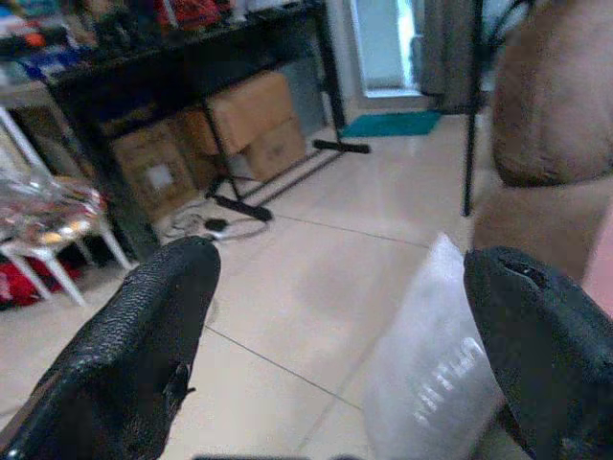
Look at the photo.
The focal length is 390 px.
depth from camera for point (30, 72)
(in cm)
137.2 cm
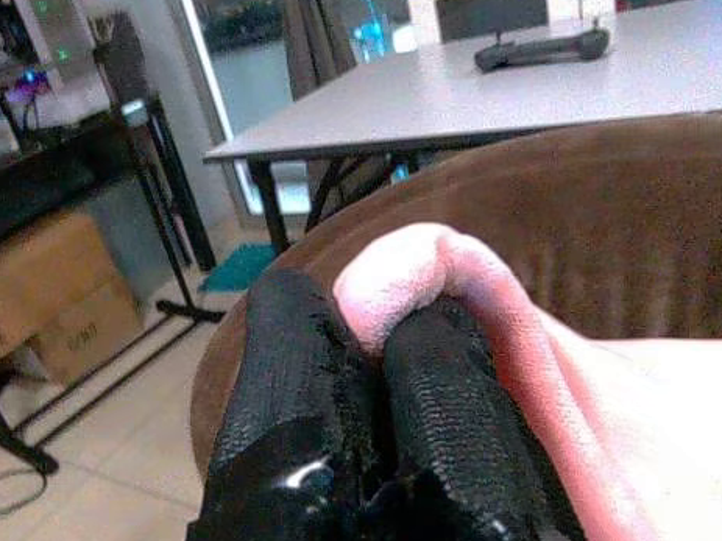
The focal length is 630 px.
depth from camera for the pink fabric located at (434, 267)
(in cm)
8.5 cm
